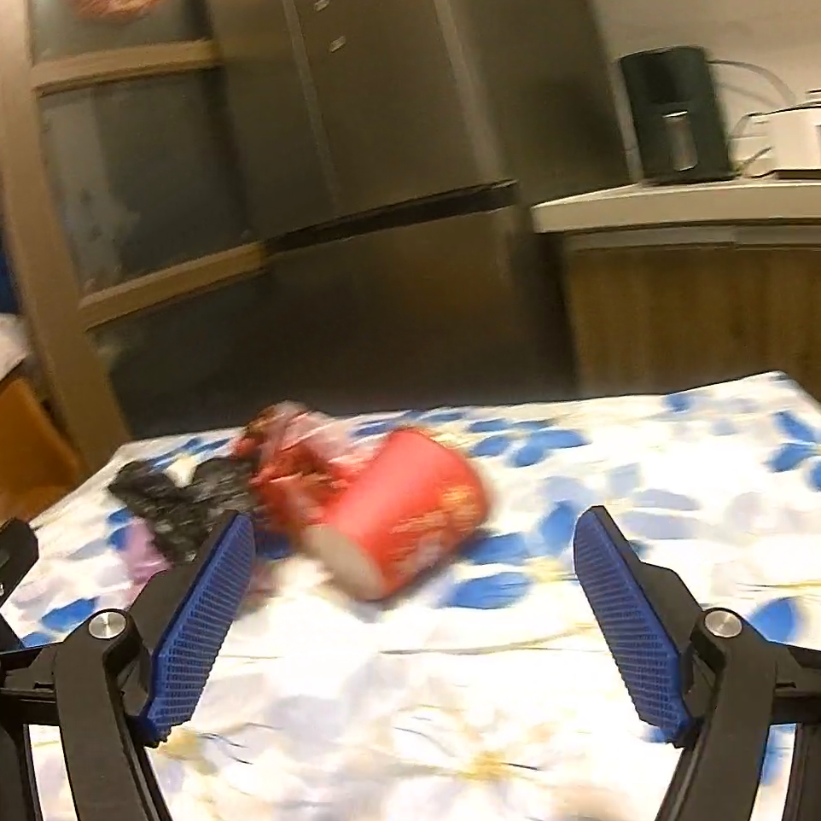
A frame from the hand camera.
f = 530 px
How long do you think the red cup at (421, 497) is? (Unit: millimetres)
96

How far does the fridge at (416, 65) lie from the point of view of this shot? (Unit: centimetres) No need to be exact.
76

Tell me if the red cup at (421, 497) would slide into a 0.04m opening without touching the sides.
No

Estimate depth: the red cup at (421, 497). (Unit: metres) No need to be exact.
0.27

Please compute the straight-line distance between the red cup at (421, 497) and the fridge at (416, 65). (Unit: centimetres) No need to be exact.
77

